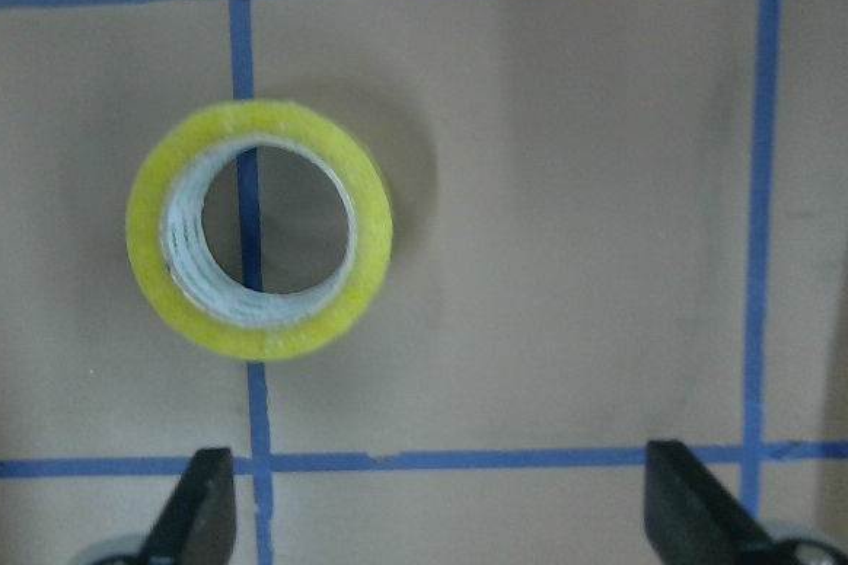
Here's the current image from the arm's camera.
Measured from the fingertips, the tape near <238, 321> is 14.7 centimetres away.
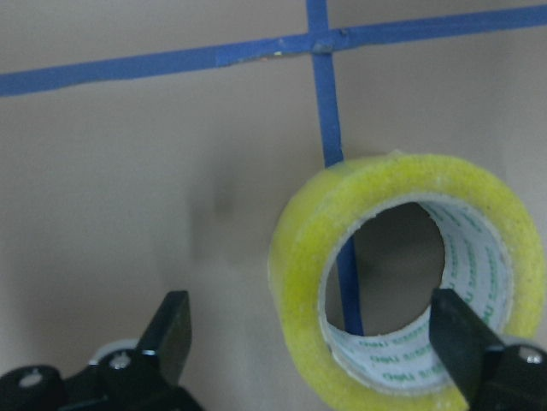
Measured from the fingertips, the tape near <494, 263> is 8.0 centimetres away.
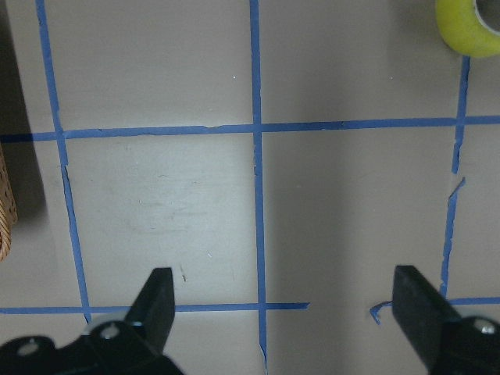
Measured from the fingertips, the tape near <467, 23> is 34.9 centimetres away.
